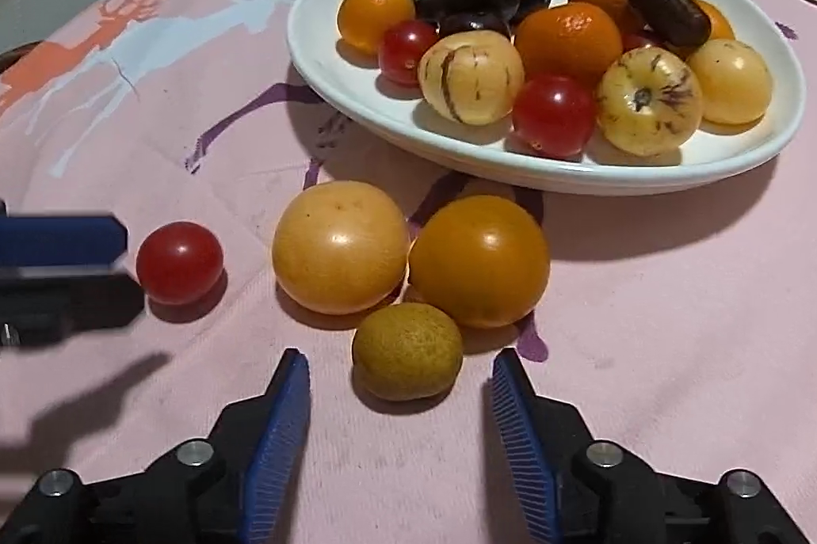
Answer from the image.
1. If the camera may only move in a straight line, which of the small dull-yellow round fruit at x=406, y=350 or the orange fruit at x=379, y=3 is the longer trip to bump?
the orange fruit
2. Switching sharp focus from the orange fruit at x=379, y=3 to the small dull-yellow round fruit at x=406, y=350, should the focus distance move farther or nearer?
nearer
